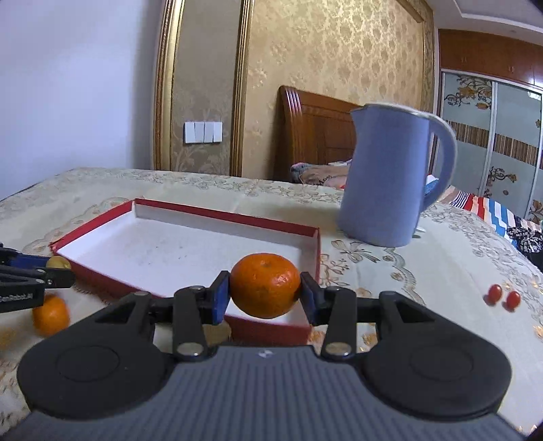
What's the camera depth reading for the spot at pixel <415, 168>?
Approx. 0.349 m.
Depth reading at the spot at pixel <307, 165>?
Approx. 1.255 m.
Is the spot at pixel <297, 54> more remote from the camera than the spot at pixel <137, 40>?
Yes.
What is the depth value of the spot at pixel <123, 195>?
Approx. 0.507 m.
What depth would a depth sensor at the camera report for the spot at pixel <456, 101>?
Approx. 2.404 m.
